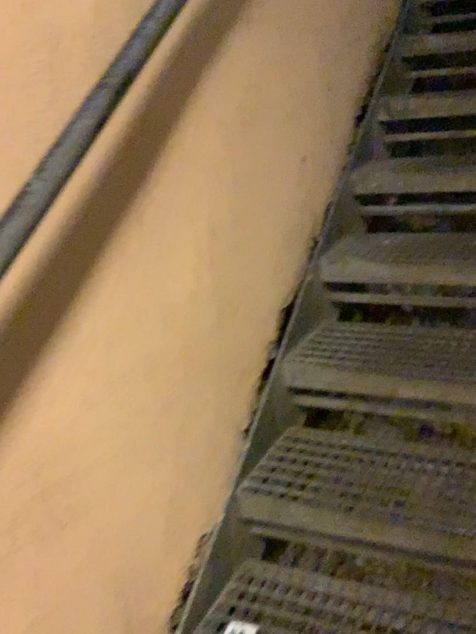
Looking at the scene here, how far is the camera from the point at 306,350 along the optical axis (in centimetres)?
172

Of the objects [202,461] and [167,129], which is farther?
[202,461]

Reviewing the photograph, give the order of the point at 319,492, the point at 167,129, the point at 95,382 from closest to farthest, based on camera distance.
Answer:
1. the point at 95,382
2. the point at 167,129
3. the point at 319,492

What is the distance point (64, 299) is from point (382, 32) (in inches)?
75.6

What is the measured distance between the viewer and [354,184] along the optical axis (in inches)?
81.9

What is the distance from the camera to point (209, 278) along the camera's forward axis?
1.50 m

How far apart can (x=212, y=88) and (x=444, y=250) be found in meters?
0.73

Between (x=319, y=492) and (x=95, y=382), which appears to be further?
(x=319, y=492)

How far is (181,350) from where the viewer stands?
55.5 inches

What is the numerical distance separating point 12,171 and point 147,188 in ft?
1.06

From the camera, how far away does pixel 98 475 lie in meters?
1.17

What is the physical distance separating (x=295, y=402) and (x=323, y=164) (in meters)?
0.75

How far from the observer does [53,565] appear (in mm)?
1085

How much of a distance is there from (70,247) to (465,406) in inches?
34.7

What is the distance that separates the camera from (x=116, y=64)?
1127 mm

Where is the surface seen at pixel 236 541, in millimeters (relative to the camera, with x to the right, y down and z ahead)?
(-2, 448, 1467)

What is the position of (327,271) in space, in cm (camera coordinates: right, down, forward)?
(22, -11, 183)

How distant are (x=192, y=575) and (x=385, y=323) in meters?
0.80

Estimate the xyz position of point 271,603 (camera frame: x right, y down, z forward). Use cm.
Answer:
(7, 57, 147)

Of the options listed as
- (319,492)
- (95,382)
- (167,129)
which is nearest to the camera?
(95,382)

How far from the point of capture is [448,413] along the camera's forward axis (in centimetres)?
157

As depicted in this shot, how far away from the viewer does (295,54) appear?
1.88 metres
